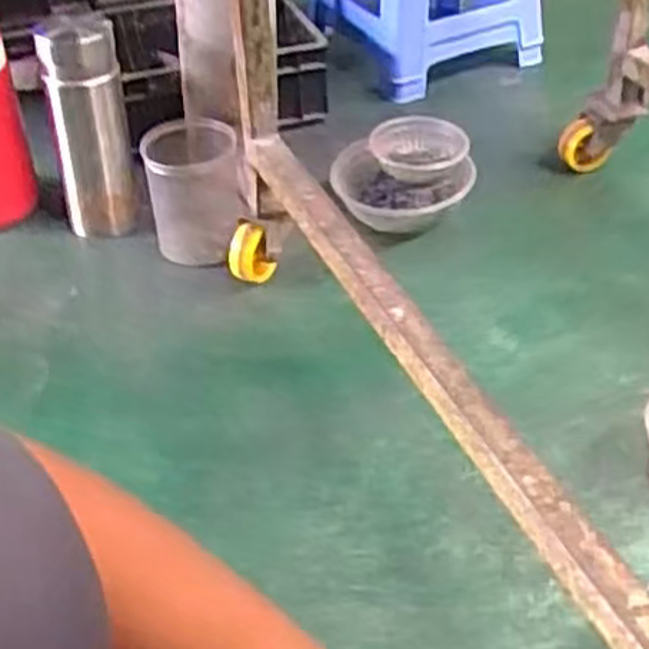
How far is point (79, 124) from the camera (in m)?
1.077
